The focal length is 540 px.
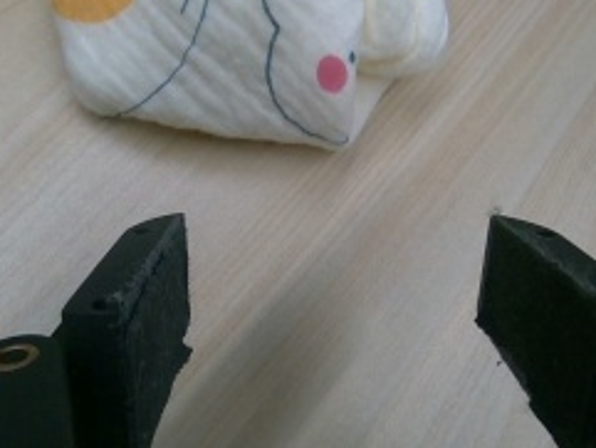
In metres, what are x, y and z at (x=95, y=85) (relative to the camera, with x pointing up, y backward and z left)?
(0.036, -0.138, 0.053)

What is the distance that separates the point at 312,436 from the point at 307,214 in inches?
2.31

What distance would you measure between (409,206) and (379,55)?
0.144 feet

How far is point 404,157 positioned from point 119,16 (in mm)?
88

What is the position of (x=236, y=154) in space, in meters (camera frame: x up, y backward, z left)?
(0.020, -0.154, 0.018)

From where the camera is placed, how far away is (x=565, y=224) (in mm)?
165

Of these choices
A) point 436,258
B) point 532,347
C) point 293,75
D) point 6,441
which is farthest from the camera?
point 436,258

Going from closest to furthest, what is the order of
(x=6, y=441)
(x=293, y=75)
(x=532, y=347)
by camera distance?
(x=6, y=441)
(x=532, y=347)
(x=293, y=75)

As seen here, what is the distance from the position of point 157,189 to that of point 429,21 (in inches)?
3.40

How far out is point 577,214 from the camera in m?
0.167

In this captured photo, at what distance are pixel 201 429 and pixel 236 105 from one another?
80 mm

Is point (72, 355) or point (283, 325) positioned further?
point (283, 325)

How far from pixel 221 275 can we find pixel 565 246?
84 mm

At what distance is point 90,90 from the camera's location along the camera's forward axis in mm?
140

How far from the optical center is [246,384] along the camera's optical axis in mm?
134

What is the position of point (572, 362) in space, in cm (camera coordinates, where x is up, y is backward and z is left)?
(-2.0, -7.6, -3.9)

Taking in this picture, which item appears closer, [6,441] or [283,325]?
[6,441]

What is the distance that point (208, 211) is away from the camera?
0.482 ft

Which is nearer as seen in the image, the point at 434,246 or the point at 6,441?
the point at 6,441

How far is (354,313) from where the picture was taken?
145mm

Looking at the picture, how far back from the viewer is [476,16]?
0.611 ft

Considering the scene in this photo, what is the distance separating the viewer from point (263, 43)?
0.127m

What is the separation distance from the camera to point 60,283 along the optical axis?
5.27 inches
